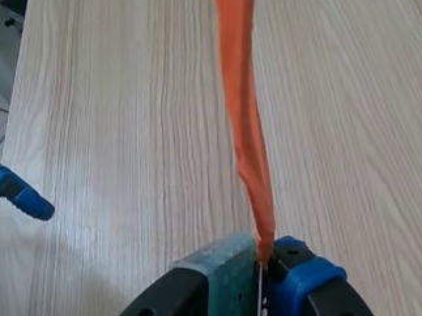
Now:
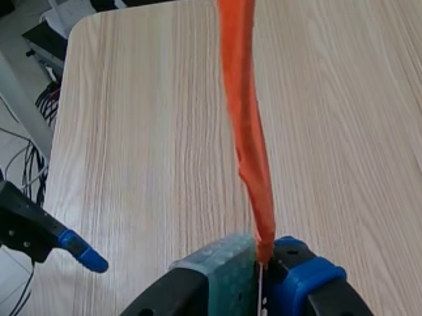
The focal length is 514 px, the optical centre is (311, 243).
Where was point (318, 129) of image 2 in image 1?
[313, 62]
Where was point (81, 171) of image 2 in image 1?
[44, 122]
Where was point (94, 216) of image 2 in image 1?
[58, 169]
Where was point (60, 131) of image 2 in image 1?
[21, 80]
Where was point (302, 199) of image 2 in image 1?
[297, 139]
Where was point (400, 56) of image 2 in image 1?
out of view
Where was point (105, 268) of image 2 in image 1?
[49, 213]
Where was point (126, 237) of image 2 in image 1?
[94, 191]
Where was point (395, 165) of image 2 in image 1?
[405, 96]
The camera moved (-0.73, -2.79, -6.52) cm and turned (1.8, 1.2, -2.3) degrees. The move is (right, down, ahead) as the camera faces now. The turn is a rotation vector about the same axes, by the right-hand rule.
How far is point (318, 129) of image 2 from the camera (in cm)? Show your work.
Same point in image 1: (313, 62)
Lens distortion: small
Without the rotation = (313, 62) rotated by (-1.8, -1.2, 2.3) degrees = (309, 80)
Disparity in y = 80 - 129 = -49 px
Pixels from centre = 80 - 243 = -163 px
Depth = (focal length * move down - pixels from centre * move ahead) / disparity = (514 * (-2.79) - (-163) * (-6.52)) / (-49) = (-1434.06 - 1062.76) / (-49) = -2496.82 / (-49) = 51.0 cm
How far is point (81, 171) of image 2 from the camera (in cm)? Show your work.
Same point in image 1: (44, 122)
Lens distortion: small
Without the rotation = (44, 122) rotated by (-1.8, -1.2, 2.3) degrees = (37, 127)
Disparity in x = 37 - 81 = -44 px
Pixels from centre = 37 - 311 = -274 px
Depth = (focal length * move right - pixels from centre * move ahead) / disparity = (514 * (-0.73) - (-274) * (-6.52)) / (-44) = (-375.22 - 1786.48) / (-44) = -2161.7 / (-44) = 49.1 cm
